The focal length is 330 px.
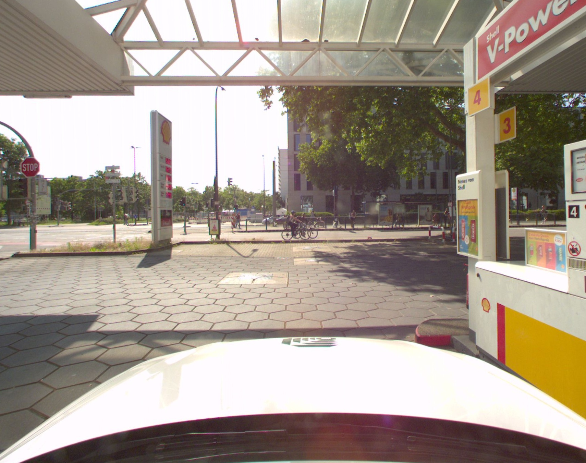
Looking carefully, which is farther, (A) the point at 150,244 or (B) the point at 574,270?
(A) the point at 150,244

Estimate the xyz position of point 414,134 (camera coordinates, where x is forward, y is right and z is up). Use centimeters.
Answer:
(1370, 516, 408)

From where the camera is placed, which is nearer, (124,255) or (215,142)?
(124,255)

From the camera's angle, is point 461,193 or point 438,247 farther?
point 438,247

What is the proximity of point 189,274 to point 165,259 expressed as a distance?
3.02 m

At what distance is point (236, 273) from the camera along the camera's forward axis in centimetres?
857

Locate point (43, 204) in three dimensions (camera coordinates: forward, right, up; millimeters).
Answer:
(63806, -46830, 5218)

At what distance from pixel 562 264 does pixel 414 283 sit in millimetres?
5333

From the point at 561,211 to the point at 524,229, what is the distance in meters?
0.80

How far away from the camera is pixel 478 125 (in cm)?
341

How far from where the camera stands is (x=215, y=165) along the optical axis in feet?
64.5

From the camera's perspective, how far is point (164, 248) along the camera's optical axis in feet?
46.1

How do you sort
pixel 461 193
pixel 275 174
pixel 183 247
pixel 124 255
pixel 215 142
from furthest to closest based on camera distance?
pixel 275 174 → pixel 215 142 → pixel 183 247 → pixel 124 255 → pixel 461 193

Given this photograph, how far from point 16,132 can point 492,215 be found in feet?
61.7

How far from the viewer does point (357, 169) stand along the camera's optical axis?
52127 mm

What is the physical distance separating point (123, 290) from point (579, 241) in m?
7.10

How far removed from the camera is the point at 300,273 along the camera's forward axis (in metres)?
8.63

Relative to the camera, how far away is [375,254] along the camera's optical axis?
12.3m

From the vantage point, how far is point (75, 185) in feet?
264

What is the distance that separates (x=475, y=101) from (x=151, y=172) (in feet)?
47.3

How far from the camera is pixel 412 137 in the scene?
13.8 meters

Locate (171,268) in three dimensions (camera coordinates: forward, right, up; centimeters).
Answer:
(959, -341, -101)

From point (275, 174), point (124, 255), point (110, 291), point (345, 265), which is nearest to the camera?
point (110, 291)
